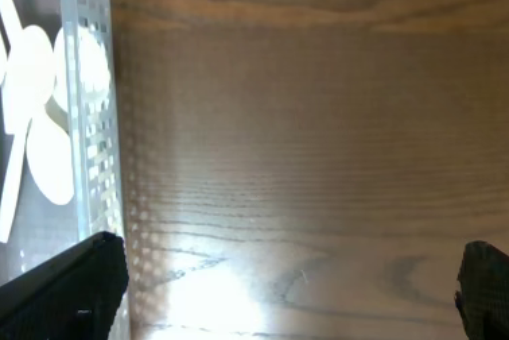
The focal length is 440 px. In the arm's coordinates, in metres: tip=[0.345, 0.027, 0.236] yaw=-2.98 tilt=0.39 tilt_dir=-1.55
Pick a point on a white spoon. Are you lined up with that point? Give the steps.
White spoon: pixel (28, 85)
Going straight down, the gripper lands at: (272, 142)
Gap right in the picture ~ -0.177 m
Gap up in the picture ~ 0.043 m
Picture right, in the arm's axes = (cos(yaw), sin(yaw)) = (cos(-2.98), sin(-2.98)) = (-0.987, -0.161)
Picture up, in the arm's axes = (-sin(yaw), cos(yaw)) = (0.161, -0.987)
Move = gap right * picture right + gap up * picture up = -0.177 * (-0.987, -0.161) + 0.043 * (0.161, -0.987) = (0.182, -0.014) m
New position = tip + move = (0.345, 0.027) + (0.182, -0.014) = (0.527, 0.013) m
Length of the move = sqrt(0.182**2 + (-0.014)**2) = 0.183 m
Lined up (within 0.02 m)? 0.183 >= 0.02, so no
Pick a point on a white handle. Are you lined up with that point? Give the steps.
White handle: pixel (16, 154)
Going straight down, the gripper lands at: (272, 142)
Gap right in the picture ~ -0.190 m
Gap up in the picture ~ -0.009 m
Picture right, in the arm's axes = (cos(yaw), sin(yaw)) = (cos(-2.98), sin(-2.98)) = (-0.987, -0.161)
Picture up, in the arm's axes = (-sin(yaw), cos(yaw)) = (0.161, -0.987)
Move = gap right * picture right + gap up * picture up = -0.190 * (-0.987, -0.161) + (-0.009) * (0.161, -0.987) = (0.186, 0.039) m
New position = tip + move = (0.345, 0.027) + (0.186, 0.039) = (0.531, 0.066) m
Length of the move = sqrt(0.186**2 + 0.039**2) = 0.190 m
Lined up (within 0.02 m)? 0.190 >= 0.02, so no
